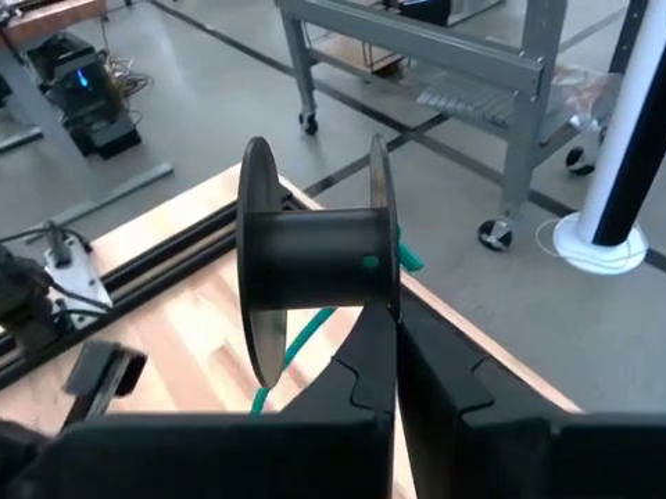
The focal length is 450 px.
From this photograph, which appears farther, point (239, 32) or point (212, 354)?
point (239, 32)

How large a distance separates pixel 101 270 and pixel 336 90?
2180 millimetres

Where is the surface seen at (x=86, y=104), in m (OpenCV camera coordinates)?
(-1.267, -0.749, 2.341)

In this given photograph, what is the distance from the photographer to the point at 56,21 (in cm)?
160.2

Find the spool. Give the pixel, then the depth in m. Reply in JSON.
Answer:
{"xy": [318, 257], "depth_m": 0.118}

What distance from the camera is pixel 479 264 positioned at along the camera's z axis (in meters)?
1.580

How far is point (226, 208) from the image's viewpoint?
0.710 metres

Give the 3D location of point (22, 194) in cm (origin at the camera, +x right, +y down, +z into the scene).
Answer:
(-156.9, -27.9, 231.5)

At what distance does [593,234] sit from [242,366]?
1.390 meters

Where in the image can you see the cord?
(304,340)

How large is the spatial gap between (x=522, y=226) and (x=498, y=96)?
0.530 meters

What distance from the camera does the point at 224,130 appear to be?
2470mm

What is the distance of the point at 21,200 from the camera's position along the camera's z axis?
2279mm

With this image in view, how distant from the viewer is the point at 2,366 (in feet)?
1.855

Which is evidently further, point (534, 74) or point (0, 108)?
point (0, 108)

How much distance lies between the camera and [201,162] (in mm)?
2285

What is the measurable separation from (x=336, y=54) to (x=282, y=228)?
6.318 ft

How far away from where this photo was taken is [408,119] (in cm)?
228.7

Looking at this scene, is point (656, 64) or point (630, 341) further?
point (630, 341)
